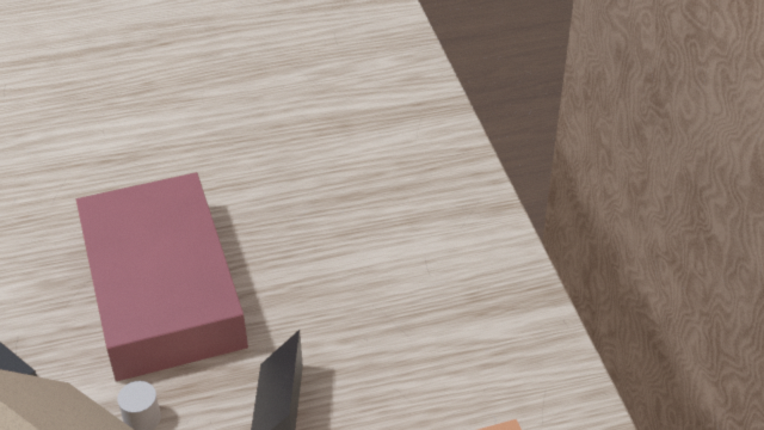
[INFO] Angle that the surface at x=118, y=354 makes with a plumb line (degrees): 0 degrees
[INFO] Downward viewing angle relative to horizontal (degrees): 44 degrees
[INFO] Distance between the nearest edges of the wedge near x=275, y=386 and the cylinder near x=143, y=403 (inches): 2.7 inches
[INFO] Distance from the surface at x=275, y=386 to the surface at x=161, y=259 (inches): 5.9 inches
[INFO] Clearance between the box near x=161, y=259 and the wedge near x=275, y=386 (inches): 0.7 inches
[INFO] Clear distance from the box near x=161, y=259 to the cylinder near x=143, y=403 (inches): 1.0 inches
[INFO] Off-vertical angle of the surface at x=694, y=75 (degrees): 0 degrees
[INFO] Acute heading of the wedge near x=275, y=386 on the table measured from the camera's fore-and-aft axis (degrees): 3 degrees
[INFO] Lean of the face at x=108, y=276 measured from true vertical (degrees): 90 degrees
